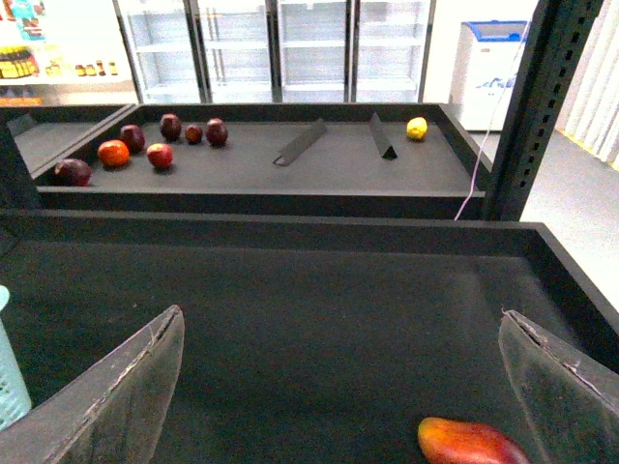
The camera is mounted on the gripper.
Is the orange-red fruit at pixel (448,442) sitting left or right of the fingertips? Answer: right
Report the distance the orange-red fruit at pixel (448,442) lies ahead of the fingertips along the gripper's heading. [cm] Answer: 18.5
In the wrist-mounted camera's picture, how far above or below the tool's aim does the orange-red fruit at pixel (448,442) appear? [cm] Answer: 35.3 down
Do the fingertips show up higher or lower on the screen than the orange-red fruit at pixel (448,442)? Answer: higher
